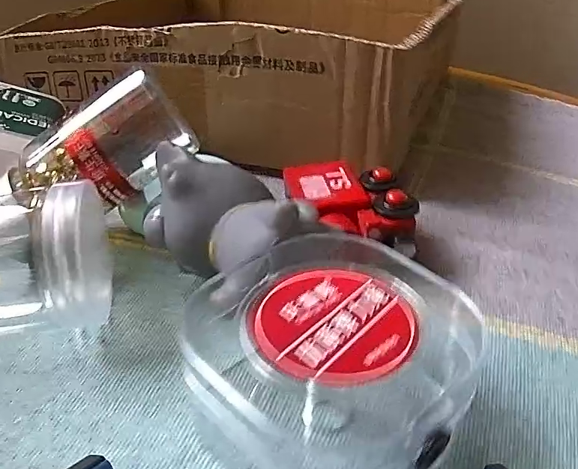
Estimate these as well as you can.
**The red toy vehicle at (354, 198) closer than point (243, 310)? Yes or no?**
no

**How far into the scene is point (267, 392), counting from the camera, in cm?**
approx. 13.0 centimeters

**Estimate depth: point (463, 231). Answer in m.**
approx. 0.258 meters

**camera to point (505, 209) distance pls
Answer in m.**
approx. 0.278 meters

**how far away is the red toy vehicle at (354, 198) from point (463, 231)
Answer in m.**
approx. 0.067 meters

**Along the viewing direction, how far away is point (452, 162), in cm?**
approx. 31.9 centimeters

